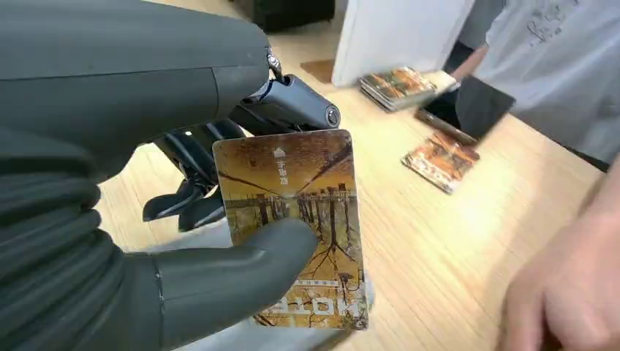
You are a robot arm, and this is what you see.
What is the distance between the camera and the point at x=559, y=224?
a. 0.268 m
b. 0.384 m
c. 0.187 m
a
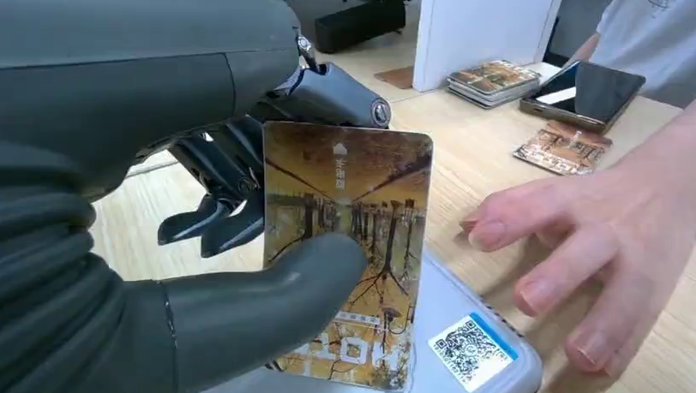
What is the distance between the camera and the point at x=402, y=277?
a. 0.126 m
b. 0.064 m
a
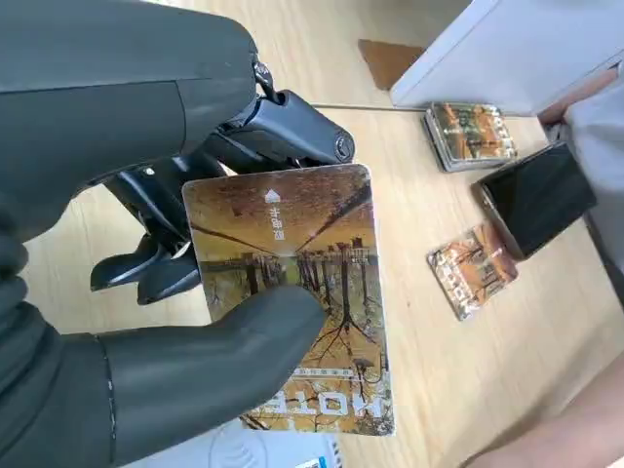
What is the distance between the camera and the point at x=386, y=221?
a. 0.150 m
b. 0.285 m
b
